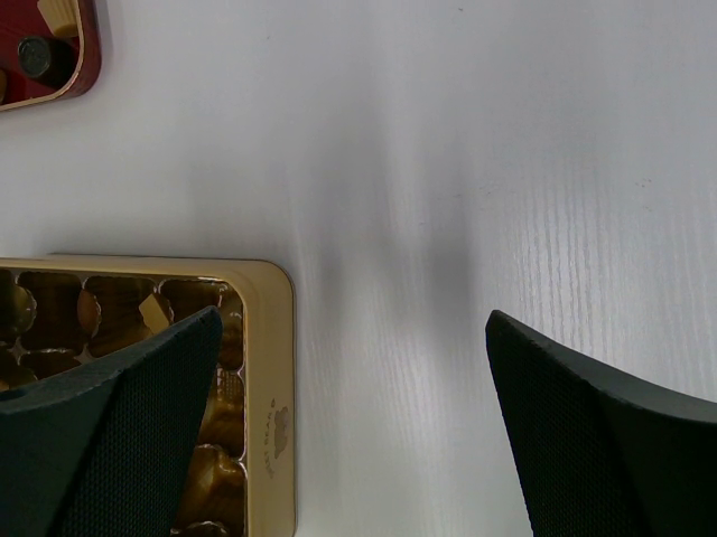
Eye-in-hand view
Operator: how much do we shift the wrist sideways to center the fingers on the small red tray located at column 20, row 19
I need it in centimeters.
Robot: Left: 20.4 cm
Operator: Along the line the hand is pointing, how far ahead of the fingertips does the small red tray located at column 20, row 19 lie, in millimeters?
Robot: 203 mm
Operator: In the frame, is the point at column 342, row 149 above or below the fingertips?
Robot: Above
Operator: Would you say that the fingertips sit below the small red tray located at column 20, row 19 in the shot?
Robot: Yes
